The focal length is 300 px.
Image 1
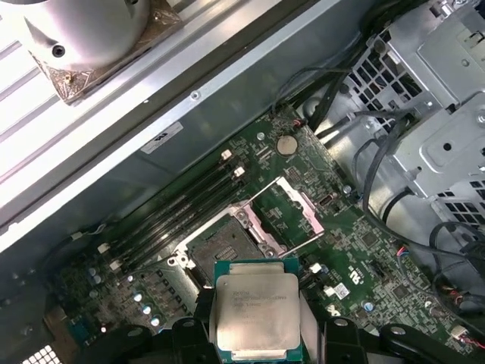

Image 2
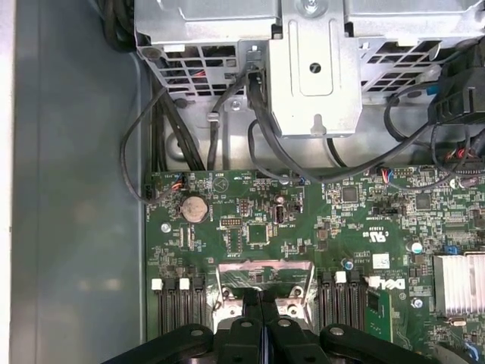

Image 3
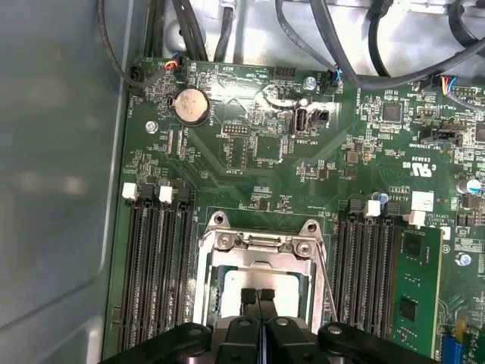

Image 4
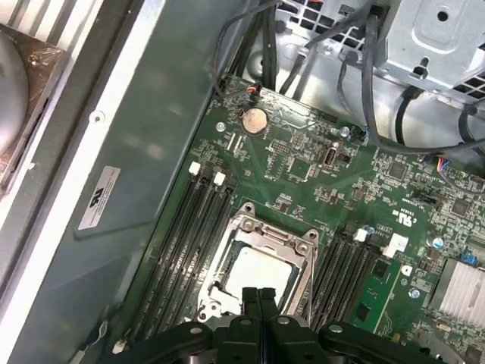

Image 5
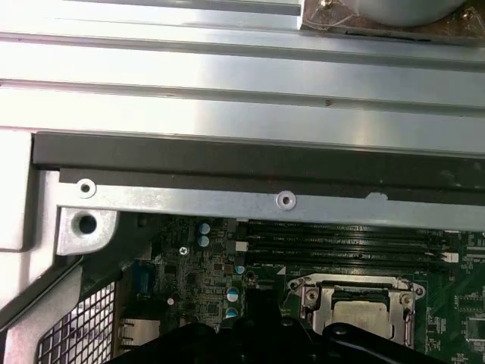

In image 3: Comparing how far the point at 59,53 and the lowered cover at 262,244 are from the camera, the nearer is the point at 59,53.
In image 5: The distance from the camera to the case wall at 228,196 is 3.0 inches.
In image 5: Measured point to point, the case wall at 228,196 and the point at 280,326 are 2.6 inches apart.
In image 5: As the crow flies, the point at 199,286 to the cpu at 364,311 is 4.7 inches.
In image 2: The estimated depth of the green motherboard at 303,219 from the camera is 9.3 inches.
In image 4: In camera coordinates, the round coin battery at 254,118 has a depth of 9.5 inches.
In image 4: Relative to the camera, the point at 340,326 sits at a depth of 4.2 inches.
